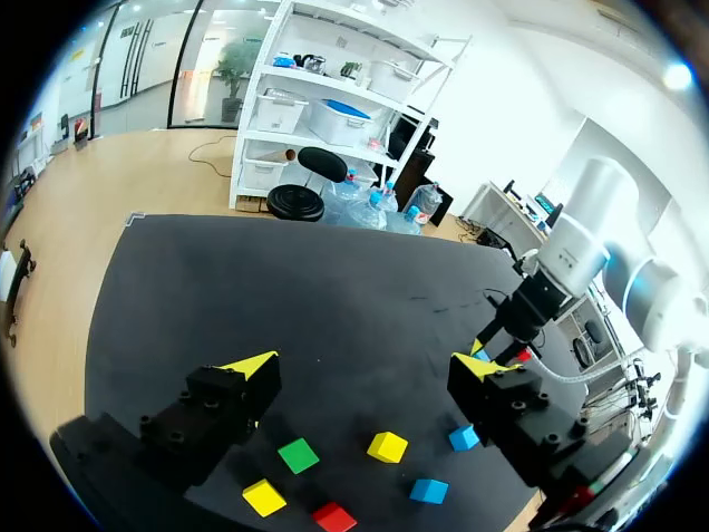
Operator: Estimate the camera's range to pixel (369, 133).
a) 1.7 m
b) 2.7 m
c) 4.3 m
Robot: a
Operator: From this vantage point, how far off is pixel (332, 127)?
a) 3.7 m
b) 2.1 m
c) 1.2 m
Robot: c
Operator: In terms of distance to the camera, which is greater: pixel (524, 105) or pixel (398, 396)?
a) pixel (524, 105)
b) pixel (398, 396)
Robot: a
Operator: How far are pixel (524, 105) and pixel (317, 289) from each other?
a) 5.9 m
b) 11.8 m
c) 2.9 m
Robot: c
